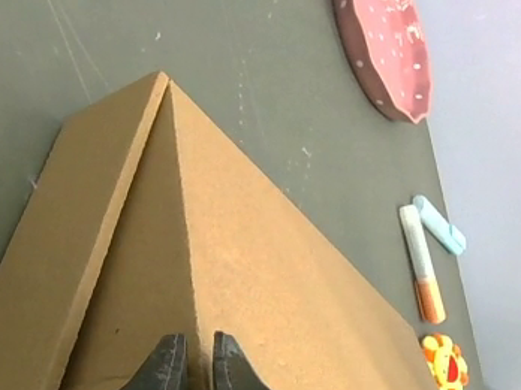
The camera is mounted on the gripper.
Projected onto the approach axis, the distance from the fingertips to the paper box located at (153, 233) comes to 5 centimeters.
